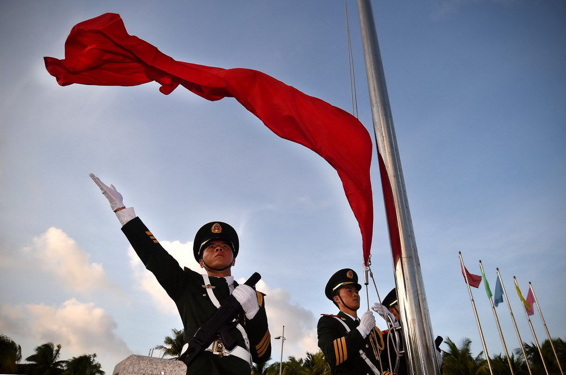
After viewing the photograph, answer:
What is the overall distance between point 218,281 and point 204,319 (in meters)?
0.45

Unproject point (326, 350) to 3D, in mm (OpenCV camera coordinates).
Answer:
(509, 1890, 4770)

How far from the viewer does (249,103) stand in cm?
500

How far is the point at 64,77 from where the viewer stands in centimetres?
512

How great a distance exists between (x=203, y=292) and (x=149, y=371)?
1841mm

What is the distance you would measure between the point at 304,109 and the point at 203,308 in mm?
2551

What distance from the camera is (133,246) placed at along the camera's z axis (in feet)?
12.1

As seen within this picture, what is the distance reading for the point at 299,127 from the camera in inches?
188

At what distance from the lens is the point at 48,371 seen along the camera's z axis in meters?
36.1

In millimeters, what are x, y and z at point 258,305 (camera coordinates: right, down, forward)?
(-226, 1080, 3775)

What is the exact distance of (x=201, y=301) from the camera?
3760 mm

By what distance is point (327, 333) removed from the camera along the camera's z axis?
4.98 meters

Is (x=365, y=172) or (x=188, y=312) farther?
(x=365, y=172)

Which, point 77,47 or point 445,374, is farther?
point 445,374

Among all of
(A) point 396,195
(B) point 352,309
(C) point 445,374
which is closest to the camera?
(A) point 396,195

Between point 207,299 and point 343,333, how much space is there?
210 cm

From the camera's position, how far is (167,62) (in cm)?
515

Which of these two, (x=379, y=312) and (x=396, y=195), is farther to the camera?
(x=379, y=312)

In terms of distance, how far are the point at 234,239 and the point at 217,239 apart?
0.24 metres

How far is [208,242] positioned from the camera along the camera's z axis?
434 cm

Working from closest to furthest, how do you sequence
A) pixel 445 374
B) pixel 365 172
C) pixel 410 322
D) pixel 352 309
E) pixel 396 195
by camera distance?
pixel 410 322 < pixel 396 195 < pixel 365 172 < pixel 352 309 < pixel 445 374

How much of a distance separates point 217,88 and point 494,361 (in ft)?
111

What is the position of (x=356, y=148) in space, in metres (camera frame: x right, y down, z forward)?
(0.82, -0.44, 4.60)
